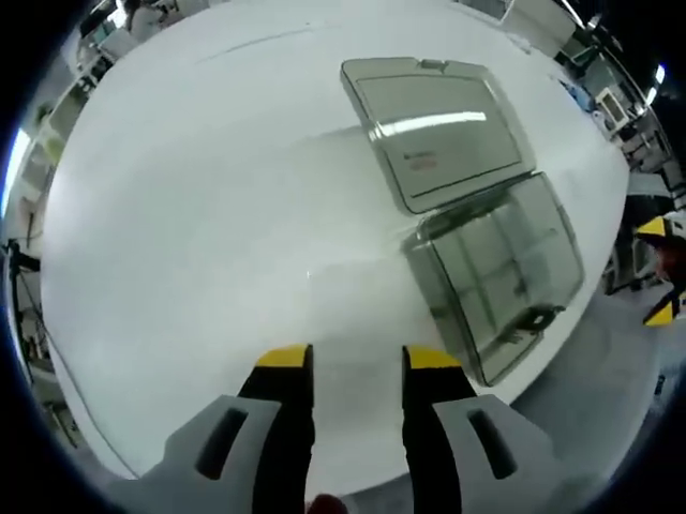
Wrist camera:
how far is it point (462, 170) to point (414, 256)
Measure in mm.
Approx. 74 millimetres
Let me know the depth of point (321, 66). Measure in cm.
Approx. 21.2 centimetres
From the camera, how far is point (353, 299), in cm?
Approx. 15.6 centimetres
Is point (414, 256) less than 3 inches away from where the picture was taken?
No
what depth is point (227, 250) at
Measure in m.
Approx. 0.153 metres
